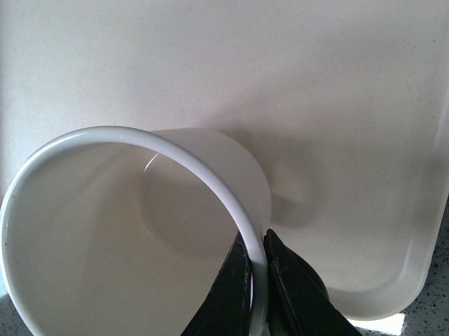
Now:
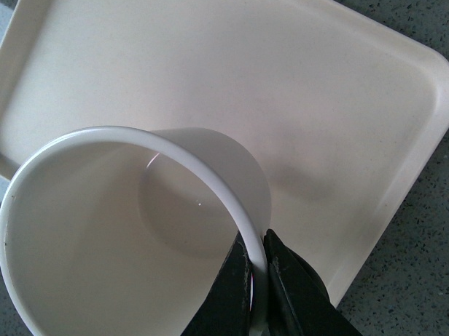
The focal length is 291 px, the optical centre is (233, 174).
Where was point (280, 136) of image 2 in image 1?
[288, 90]
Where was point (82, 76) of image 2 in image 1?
[54, 113]
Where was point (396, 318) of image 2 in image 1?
out of view
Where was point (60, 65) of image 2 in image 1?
[28, 111]
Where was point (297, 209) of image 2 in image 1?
[340, 166]
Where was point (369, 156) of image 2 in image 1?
[406, 70]
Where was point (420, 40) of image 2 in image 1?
out of view
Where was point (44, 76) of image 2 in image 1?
[19, 129]
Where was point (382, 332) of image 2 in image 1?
out of view
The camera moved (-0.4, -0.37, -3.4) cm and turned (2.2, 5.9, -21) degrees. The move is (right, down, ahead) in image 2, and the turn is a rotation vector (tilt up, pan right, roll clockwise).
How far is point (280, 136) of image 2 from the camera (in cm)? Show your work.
In image 1: (288, 90)
Lens distortion: small
Corrected for the turn = (288, 90) rotated by (-2.2, -5.9, 21) degrees = (281, 122)
Parallax in y = 122 - 136 = -14 px
Pixels from centre = 122 - 174 = -52 px
Depth = (focal length · move down - pixels from centre · move ahead) / parallax = (291 · (-0.37) - (-52) · (-3.4)) / (-14) = (-107.67 - 176.8) / (-14) = -284.47 / (-14) = 20.3 cm
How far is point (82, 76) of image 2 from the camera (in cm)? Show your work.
In image 1: (54, 113)
Lens distortion: small
Corrected for the turn = (54, 113) rotated by (-2.2, -5.9, 21) degrees = (48, 52)
Parallax in x = 48 - 82 = -34 px
Pixels from centre = 48 - 233 = -185 px
Depth = (focal length · move right - pixels from centre · move ahead) / parallax = (291 · (-0.4) - (-185) · (-3.4)) / (-34) = (-116.4 - 629) / (-34) = -745.4 / (-34) = 21.9 cm
